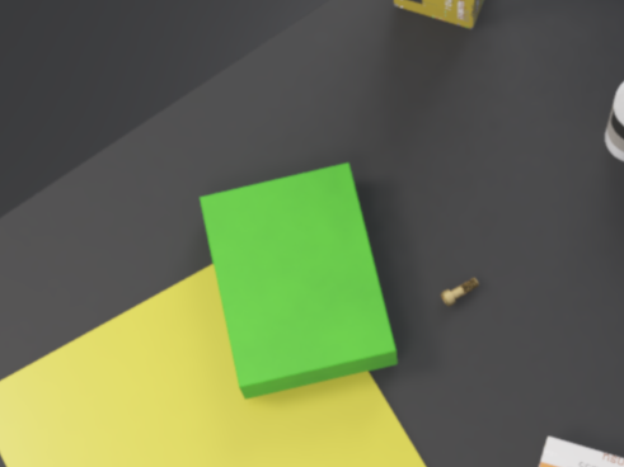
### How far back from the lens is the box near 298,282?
1.068 m

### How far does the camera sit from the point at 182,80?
2.107 m

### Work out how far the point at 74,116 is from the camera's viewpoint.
2.100 m

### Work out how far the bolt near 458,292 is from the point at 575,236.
0.106 m

